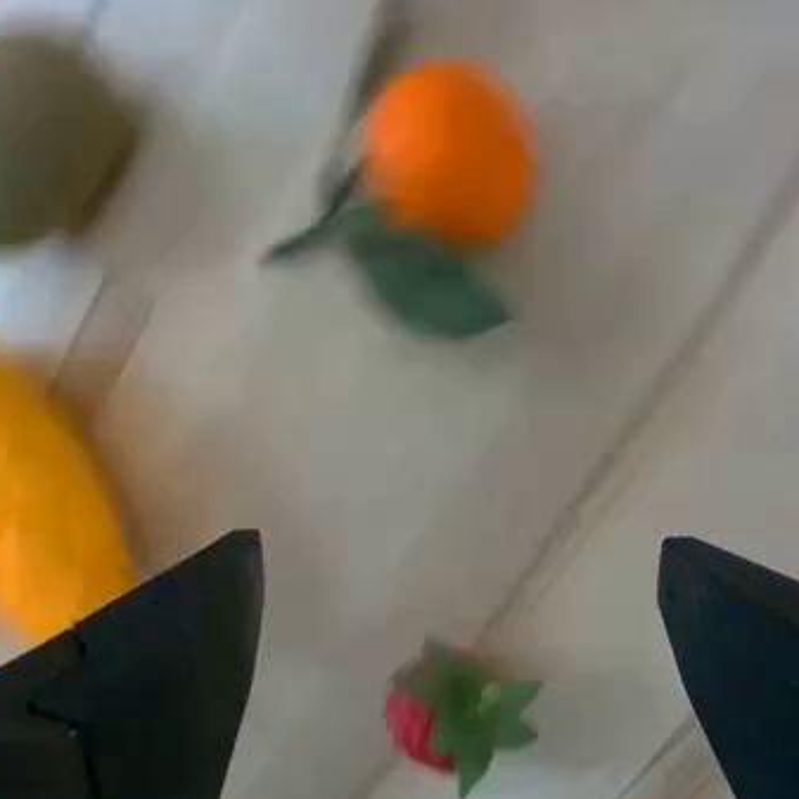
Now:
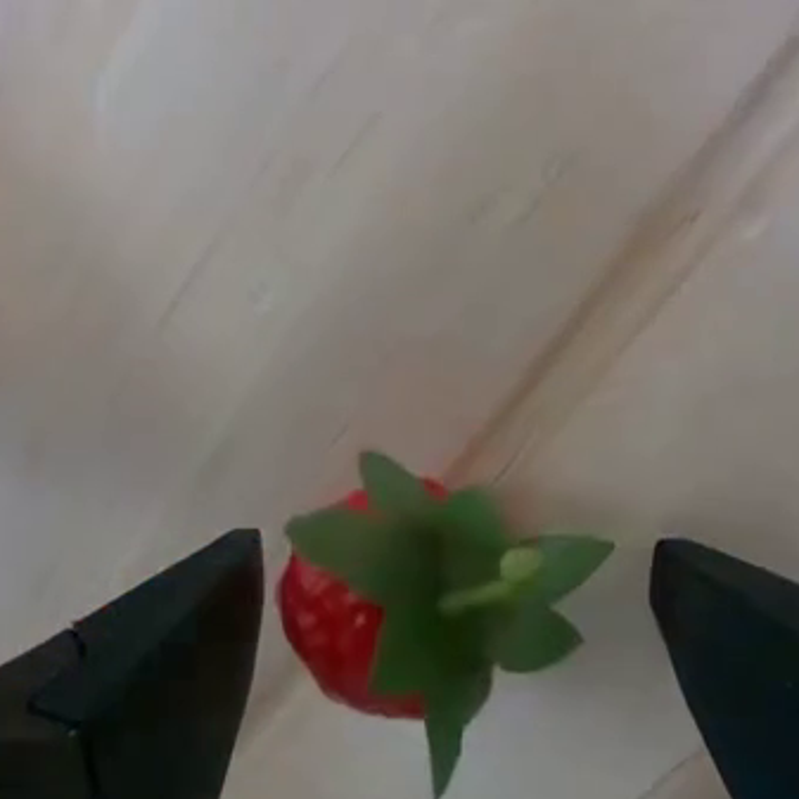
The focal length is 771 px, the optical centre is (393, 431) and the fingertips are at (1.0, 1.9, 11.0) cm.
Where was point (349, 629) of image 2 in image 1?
[420, 726]
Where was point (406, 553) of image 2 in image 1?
[445, 691]
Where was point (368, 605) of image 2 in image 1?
[428, 714]
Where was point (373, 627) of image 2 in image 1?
[430, 724]
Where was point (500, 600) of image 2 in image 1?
[488, 712]
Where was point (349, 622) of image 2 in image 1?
[420, 722]
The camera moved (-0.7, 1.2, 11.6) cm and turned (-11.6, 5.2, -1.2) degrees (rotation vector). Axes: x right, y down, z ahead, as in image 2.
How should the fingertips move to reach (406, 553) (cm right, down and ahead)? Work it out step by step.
Same point in image 1: (445, 691)
Lens distortion: small, but the parallax is too slight for a reliable depth
Depth by eye ≈ 9.6 cm
Right of the camera = (x − centre x) × depth ÷ focal length = (406 − 393) × 9.6 ÷ 771 = 0.2 cm
Down from the camera = (y − centre y) × depth ÷ focal length = (553 − 431) × 9.6 ÷ 771 = 1.5 cm
Offset = (right, down, depth) − fingertips = (0.2, 1.5, 9.6) − (1.0, 1.9, 11.0) = (-0.8, -0.4, -1.4) cm
Between the fingers? yes
